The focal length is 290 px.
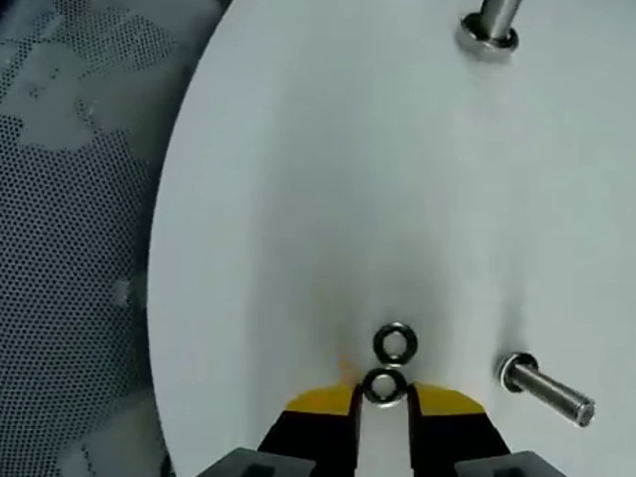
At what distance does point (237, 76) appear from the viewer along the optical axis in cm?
16.1

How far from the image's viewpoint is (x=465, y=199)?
120 mm

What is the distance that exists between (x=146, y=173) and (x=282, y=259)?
0.133m

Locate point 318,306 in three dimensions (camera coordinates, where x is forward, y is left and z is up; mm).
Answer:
(126, 0, -30)

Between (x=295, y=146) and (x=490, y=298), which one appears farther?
(x=295, y=146)

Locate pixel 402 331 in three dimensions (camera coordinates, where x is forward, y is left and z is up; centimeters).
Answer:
(11.6, -3.5, -4.0)

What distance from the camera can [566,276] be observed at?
0.335ft

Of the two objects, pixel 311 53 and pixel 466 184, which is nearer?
pixel 466 184

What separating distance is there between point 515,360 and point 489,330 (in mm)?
19

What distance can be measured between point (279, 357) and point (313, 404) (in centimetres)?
4.7

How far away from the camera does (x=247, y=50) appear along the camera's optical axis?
0.543 ft

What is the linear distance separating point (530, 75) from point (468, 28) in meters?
0.049

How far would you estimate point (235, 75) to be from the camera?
16.2 centimetres

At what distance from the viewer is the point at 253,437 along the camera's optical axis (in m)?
0.123

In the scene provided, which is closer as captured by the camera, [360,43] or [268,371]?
[268,371]

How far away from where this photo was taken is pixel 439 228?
0.394 feet

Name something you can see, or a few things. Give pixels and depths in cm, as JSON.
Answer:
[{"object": "bench", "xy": [327, 134], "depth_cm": 13.9}]

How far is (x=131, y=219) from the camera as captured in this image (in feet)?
0.566
